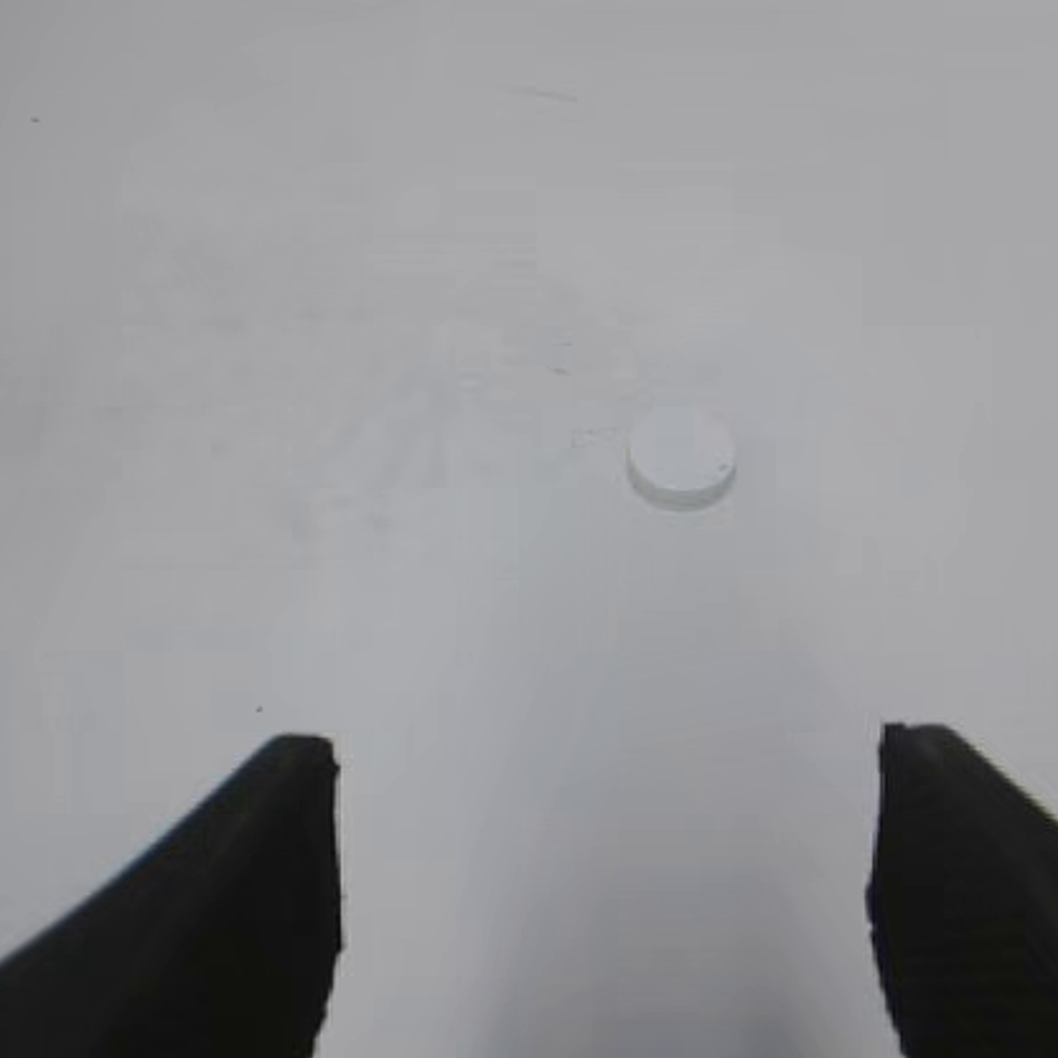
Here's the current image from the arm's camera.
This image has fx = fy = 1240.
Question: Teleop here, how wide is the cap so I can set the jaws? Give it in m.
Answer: 0.039

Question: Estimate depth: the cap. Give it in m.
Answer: 0.449

